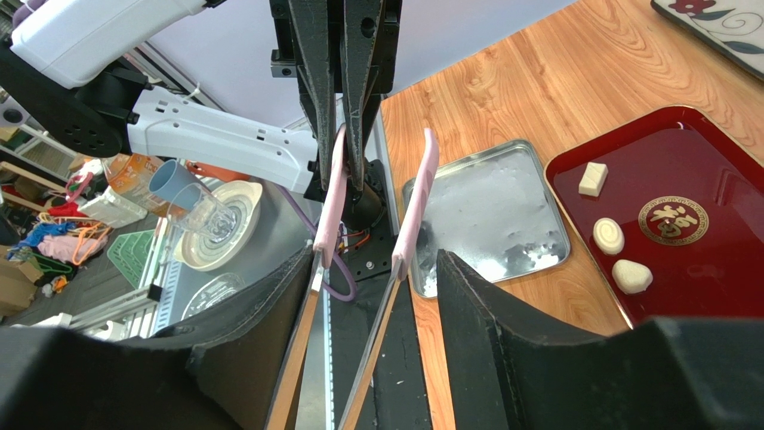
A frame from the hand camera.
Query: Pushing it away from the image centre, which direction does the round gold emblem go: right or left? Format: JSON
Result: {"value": "right"}
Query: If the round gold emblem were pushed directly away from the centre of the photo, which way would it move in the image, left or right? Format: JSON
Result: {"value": "right"}
